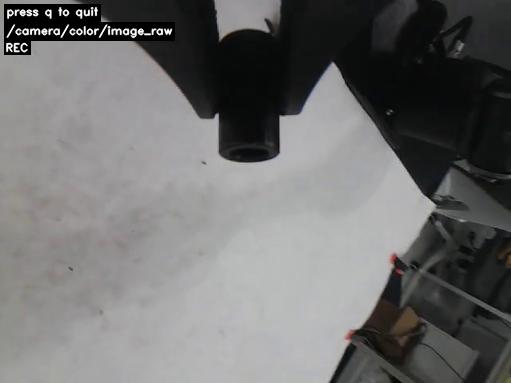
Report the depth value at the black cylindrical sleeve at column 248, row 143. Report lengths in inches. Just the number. 4
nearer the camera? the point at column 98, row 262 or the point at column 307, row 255 point at column 98, row 262
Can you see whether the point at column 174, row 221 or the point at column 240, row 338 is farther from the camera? point at column 240, row 338
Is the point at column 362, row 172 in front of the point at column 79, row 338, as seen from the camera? No
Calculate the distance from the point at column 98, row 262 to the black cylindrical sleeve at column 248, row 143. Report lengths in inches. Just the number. 9
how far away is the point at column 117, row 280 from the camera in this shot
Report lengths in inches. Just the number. 13
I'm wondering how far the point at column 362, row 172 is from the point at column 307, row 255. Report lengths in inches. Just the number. 5
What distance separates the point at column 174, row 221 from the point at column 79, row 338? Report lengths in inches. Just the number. 5
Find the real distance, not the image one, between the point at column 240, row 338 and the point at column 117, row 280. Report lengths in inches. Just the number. 7
